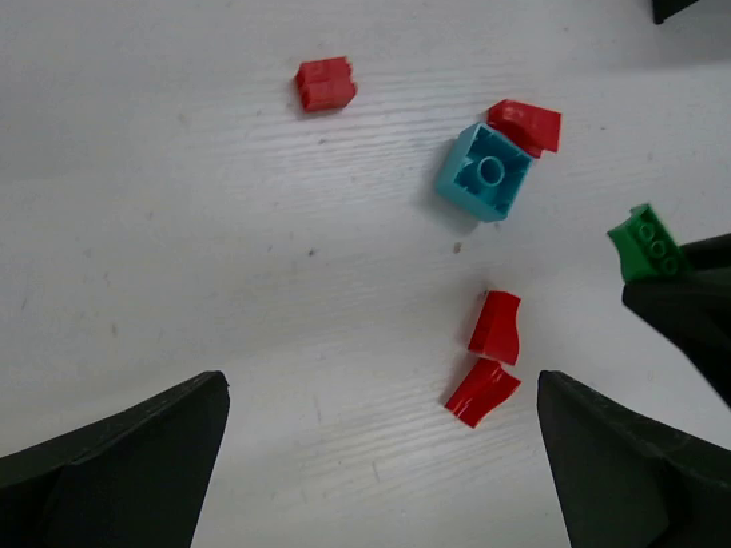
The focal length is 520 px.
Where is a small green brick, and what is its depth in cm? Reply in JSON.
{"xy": [650, 253], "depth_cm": 18.9}
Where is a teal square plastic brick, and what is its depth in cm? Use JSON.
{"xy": [483, 173], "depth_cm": 24.0}
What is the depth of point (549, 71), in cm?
26.2
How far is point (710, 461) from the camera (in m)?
0.08
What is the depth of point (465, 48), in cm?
24.6
